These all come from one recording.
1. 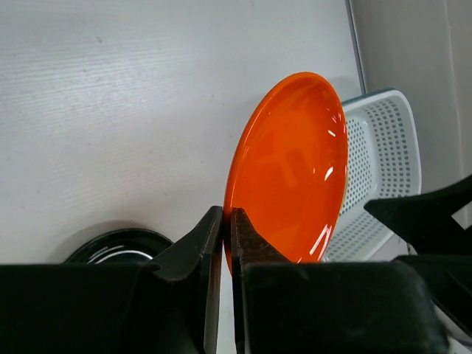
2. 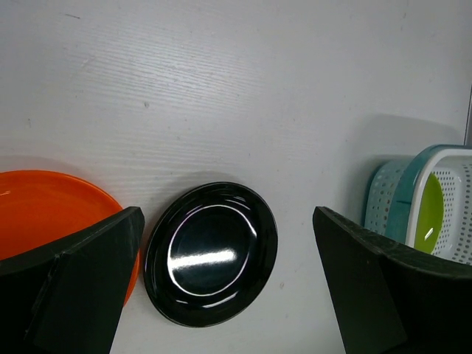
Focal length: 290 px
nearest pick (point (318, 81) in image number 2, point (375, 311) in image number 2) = Point (375, 311) in image number 2.
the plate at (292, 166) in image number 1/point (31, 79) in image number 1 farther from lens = Point (31, 79) in image number 1.
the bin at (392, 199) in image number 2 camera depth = 36.7 cm.
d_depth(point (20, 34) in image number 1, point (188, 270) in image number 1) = 18.7 cm.
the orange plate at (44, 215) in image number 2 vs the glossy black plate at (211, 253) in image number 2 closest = The orange plate.
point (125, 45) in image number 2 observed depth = 23.9 cm.
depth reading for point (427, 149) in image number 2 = 36.1 cm.
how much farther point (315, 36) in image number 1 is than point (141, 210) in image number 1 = 19.1 cm.
